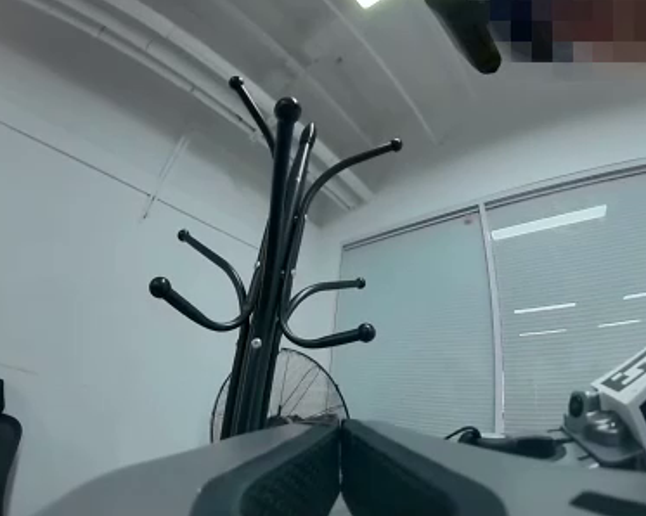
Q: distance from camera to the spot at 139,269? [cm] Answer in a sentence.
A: Looking through the camera, the spot at 139,269 is about 128 centimeters away.
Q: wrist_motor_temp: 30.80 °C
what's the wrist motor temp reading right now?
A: 30.80 °C
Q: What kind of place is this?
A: It's an indoor room, probably an office or lab, with white walls and large windows or glass panels.
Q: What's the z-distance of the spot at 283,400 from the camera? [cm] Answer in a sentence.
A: From the lens, the spot at 283,400 is about 104 centimeters away.
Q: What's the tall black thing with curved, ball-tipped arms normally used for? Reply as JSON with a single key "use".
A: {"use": "hanging coats, hats and bags"}
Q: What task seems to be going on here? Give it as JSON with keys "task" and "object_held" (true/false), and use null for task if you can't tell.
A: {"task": null, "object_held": false}
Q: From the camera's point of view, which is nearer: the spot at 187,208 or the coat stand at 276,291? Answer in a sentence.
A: Comparing the spot at 187,208 and the coat stand at 276,291, the smaller distance from the camera belongs to the coat stand at 276,291.
